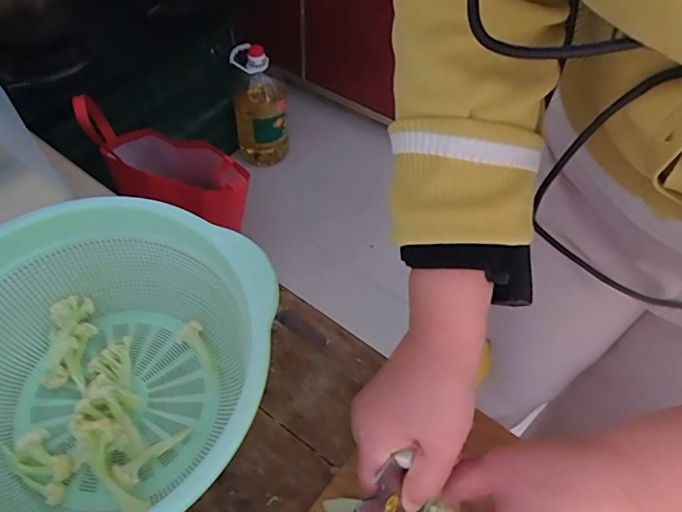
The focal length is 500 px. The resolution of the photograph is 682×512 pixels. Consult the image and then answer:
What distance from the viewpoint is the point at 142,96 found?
1.226 m

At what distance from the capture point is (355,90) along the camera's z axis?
1.694 meters

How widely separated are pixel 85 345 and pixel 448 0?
16.09 inches

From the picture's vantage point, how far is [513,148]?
1.011 ft

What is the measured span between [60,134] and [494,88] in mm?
1065

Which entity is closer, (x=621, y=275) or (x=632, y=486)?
(x=632, y=486)

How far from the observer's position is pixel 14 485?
391 mm

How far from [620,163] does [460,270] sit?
12.8 cm

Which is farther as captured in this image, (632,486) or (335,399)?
(335,399)

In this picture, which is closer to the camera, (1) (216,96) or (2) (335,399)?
(2) (335,399)

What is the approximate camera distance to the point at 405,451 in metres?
0.325

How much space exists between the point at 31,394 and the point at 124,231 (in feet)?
0.576

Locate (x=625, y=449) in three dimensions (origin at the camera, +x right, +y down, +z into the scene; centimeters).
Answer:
(15.1, 10.4, 28.1)

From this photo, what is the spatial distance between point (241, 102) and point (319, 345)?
1.209 meters

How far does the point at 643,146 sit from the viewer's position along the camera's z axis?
29.7 cm

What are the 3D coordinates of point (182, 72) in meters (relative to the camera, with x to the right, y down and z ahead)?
(-0.435, -0.499, 1.345)

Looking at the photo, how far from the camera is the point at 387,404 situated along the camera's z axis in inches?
12.60

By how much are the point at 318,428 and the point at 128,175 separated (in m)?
0.830

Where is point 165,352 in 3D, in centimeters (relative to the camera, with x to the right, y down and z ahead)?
(-17.1, 9.3, 47.0)

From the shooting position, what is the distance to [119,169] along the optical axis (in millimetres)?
1084

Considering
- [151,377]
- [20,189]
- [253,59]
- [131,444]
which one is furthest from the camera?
[253,59]

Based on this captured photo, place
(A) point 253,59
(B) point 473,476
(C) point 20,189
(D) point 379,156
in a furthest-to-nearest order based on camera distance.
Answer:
(D) point 379,156, (A) point 253,59, (C) point 20,189, (B) point 473,476

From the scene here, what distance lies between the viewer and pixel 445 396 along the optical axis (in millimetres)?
313
